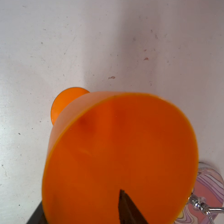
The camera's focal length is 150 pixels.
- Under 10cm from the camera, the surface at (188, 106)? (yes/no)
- No
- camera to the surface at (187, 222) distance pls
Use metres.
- 0.354m
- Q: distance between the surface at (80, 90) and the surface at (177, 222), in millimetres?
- 327mm
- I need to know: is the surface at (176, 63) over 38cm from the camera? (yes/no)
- No
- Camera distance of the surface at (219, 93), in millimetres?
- 340mm
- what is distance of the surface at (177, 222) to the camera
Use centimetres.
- 34.4cm
